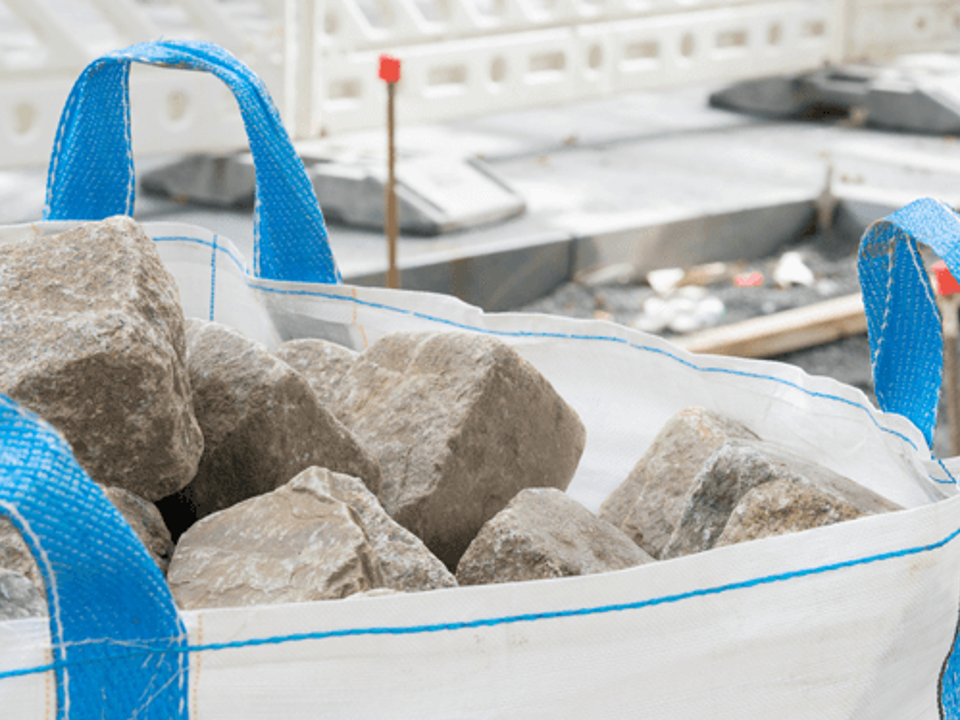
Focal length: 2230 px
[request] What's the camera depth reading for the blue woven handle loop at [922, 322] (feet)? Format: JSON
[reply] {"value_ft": 4.9}
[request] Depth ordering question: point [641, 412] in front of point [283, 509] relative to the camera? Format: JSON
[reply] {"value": false}
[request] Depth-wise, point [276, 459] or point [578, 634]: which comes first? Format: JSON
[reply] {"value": "point [578, 634]"}
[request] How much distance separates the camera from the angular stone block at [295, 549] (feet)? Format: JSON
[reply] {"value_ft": 4.5}
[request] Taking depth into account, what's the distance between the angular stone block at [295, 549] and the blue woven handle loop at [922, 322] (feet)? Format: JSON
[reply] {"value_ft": 1.5}
